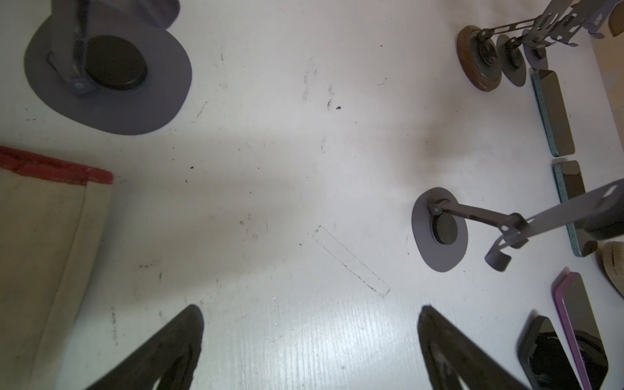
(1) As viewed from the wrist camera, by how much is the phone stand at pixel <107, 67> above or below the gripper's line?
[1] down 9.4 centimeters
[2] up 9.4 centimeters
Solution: [2]
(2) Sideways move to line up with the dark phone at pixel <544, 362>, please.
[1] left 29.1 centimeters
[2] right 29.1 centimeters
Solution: [2]
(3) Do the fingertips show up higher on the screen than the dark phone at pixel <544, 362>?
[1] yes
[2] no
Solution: [1]
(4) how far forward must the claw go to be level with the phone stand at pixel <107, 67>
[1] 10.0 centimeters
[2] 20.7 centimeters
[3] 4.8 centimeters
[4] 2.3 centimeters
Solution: [1]
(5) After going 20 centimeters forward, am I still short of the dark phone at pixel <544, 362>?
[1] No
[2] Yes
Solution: [1]
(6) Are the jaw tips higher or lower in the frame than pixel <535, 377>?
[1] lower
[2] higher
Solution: [2]
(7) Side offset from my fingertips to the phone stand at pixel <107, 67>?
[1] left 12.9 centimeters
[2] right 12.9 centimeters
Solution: [1]
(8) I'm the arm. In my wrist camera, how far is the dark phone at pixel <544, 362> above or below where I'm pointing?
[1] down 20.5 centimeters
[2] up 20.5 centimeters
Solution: [1]
